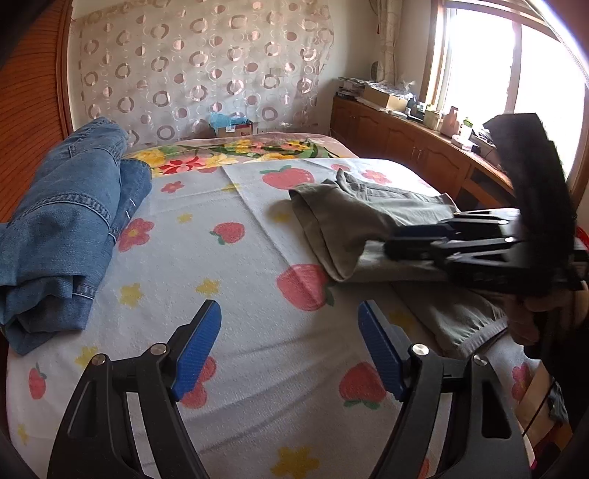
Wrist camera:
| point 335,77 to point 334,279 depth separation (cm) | 144 |
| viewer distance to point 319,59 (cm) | 145 |
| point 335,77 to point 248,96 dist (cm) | 82 |
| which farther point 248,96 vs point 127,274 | point 248,96 |
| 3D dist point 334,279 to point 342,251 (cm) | 3 |
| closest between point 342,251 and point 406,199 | point 342,251 |
